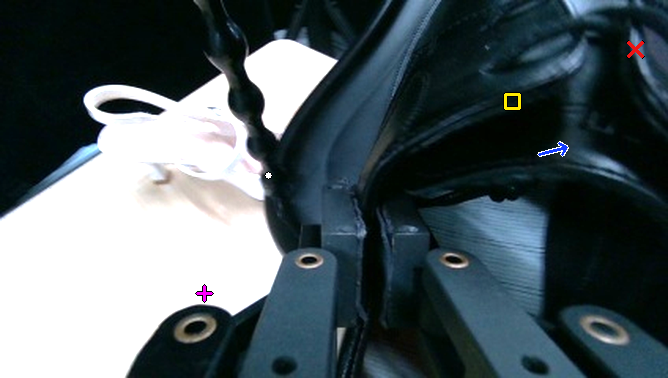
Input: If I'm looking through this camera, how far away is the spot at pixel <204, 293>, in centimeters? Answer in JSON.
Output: {"value_cm": 28.4}
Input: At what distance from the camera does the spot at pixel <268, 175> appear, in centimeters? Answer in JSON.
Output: {"value_cm": 18.7}
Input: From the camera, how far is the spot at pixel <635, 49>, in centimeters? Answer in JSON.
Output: {"value_cm": 6.5}
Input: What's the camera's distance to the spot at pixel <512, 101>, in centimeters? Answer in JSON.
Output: {"value_cm": 7.2}
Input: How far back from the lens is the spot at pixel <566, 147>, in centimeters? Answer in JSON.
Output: {"value_cm": 6.8}
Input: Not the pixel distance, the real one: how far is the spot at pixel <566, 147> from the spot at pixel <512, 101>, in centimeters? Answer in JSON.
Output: {"value_cm": 1.4}
